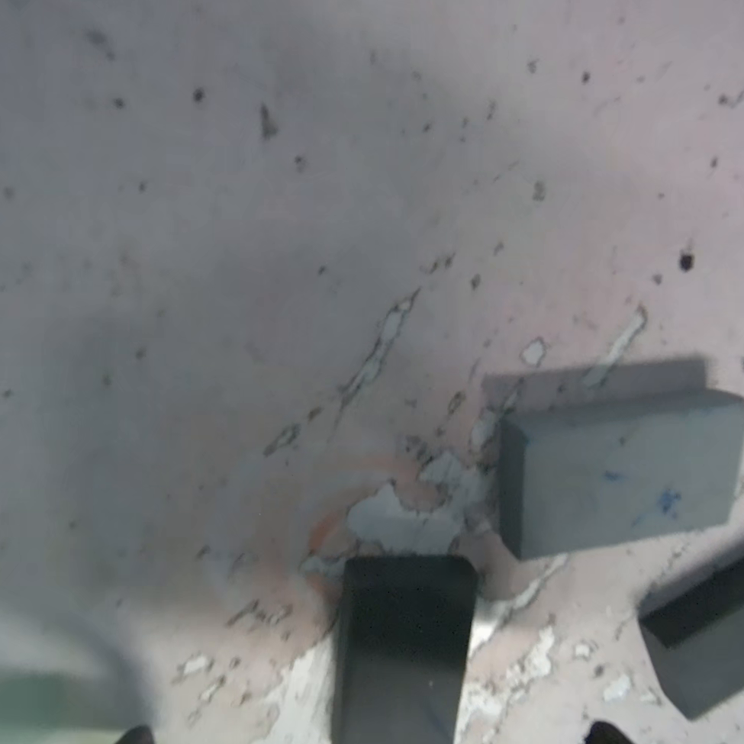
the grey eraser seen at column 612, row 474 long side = 4.5 centimetres
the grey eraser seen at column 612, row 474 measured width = 2.5 centimetres
